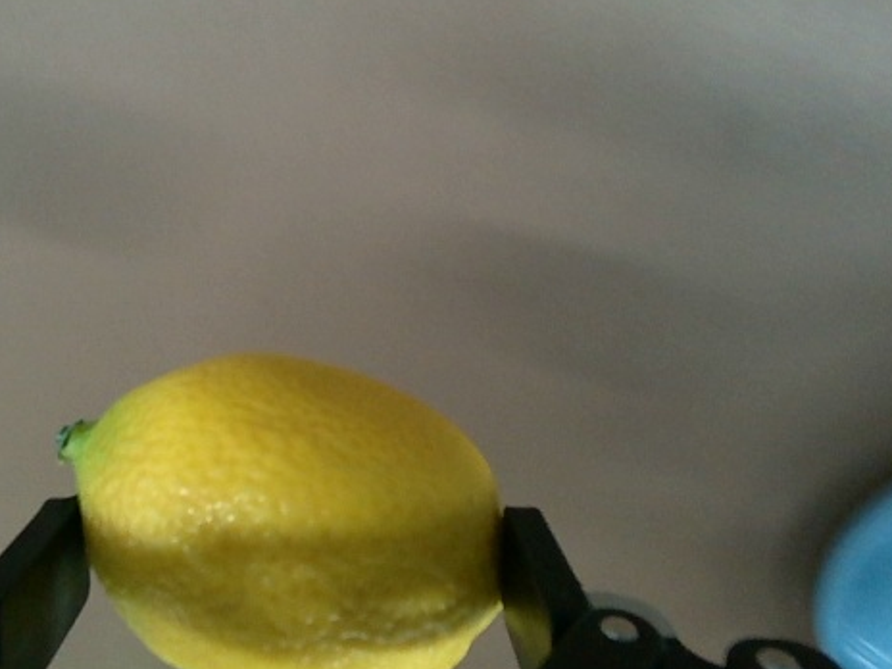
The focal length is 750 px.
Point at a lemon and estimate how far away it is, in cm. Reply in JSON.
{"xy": [291, 523], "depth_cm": 12.3}
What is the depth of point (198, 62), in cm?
32.4
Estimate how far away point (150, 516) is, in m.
0.128
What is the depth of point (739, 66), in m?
0.314
